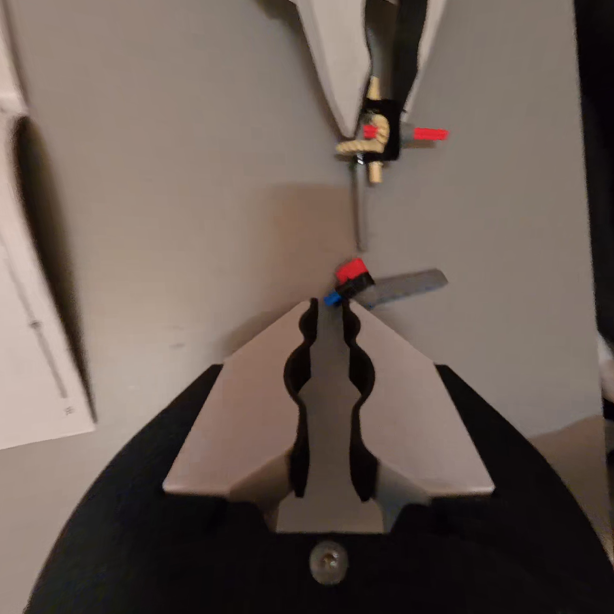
Prompt: Estimate depth: the spot at (377,304). Answer in a sentence.
Response: The camera is separated from the spot at (377,304) by 17.4 centimeters.

Prompt: Compute the depth of the spot at (600,156) in camera coordinates. Answer in a sentence.
Response: The distance from the camera to the spot at (600,156) is 22.0 centimeters.

Prompt: dist the spot at (58,416) to the spot at (600,156)? Answer in a sentence.
Response: The segment joining the spot at (58,416) and the spot at (600,156) has a length of 34.9 centimeters.

Prompt: What's the range from the camera to the spot at (327,301)? Answer in a sentence.
Response: The camera sees the spot at (327,301) at a depth of 16.5 centimeters.

